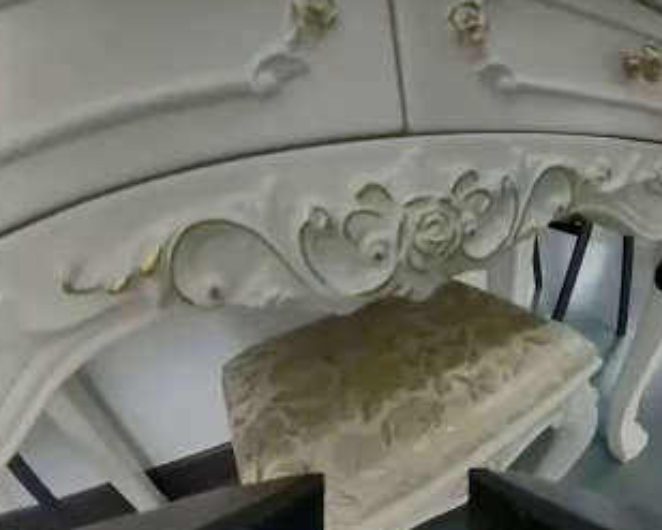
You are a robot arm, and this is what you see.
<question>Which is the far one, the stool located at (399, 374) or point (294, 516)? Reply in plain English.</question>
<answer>Comparing point (294, 516) and the stool located at (399, 374), the more distant object is the stool located at (399, 374).</answer>
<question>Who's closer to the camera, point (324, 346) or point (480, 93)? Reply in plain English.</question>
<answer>Of point (324, 346) and point (480, 93), the one in front from the camera's view is point (480, 93).</answer>
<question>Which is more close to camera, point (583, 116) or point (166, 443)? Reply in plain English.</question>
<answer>In the depth comparison of point (583, 116) and point (166, 443), the closer one is point (583, 116).</answer>
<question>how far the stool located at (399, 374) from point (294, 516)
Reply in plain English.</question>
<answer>Going straight from the stool located at (399, 374) to point (294, 516) covers 19.6 cm.</answer>
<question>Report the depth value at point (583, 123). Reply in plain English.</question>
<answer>In this image, the depth of point (583, 123) is roughly 17.8 cm.</answer>
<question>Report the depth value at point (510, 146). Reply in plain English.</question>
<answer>Point (510, 146) sits 17.1 cm from the camera.</answer>
